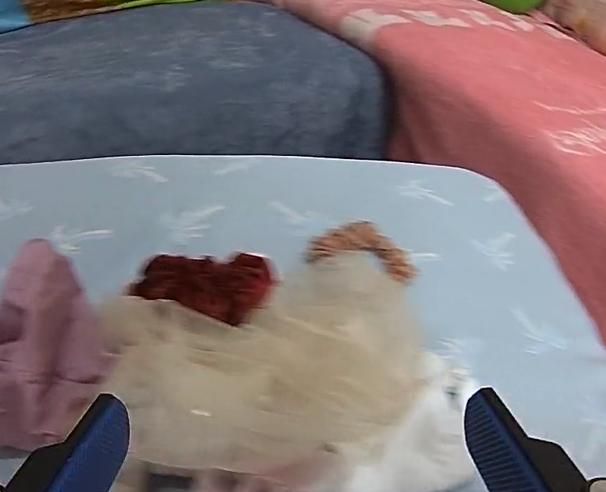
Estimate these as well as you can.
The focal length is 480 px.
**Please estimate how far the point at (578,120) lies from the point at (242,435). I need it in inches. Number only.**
22.2

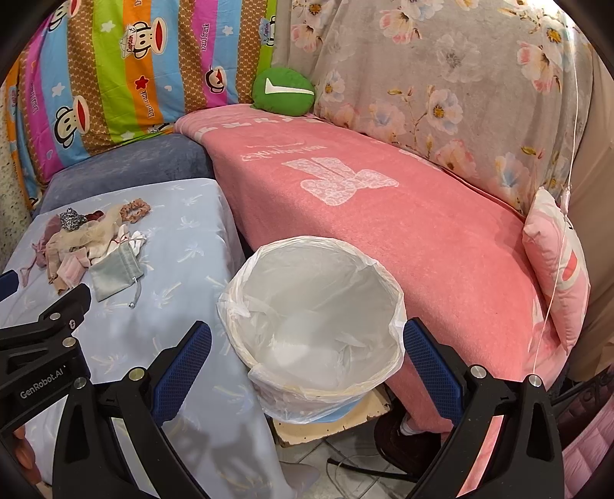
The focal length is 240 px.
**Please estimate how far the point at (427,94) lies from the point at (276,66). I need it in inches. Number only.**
34.5

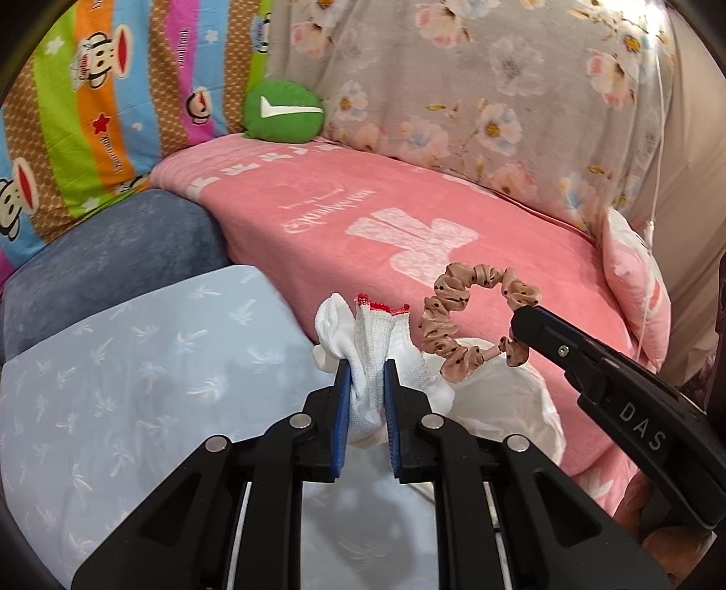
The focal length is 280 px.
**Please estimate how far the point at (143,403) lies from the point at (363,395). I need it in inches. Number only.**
12.7

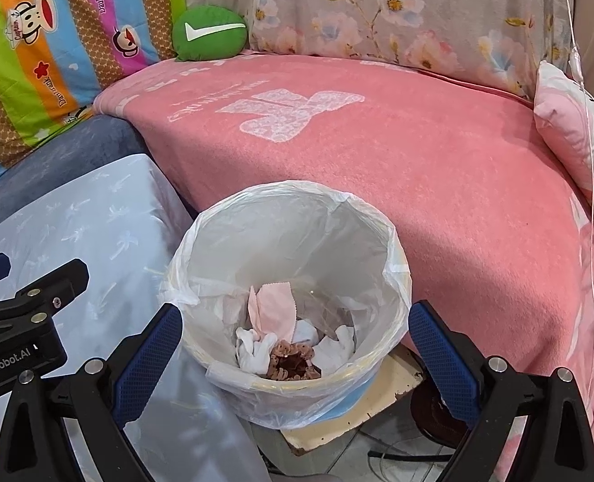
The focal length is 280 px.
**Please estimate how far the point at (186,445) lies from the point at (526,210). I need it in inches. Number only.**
17.9

